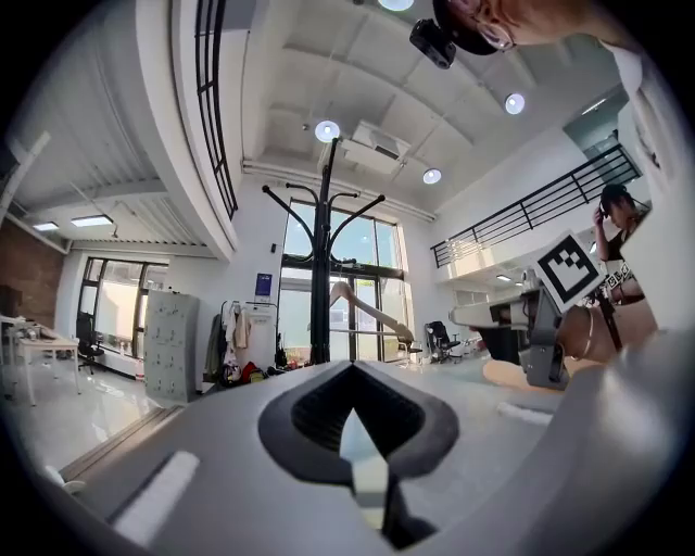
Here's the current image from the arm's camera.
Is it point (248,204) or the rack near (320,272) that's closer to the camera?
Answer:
the rack near (320,272)
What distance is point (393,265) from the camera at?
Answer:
about 4.97m
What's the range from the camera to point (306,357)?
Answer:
about 3.29m
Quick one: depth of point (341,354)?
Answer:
about 3.71m
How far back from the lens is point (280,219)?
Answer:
about 3.68m
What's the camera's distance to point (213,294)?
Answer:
about 2.62m
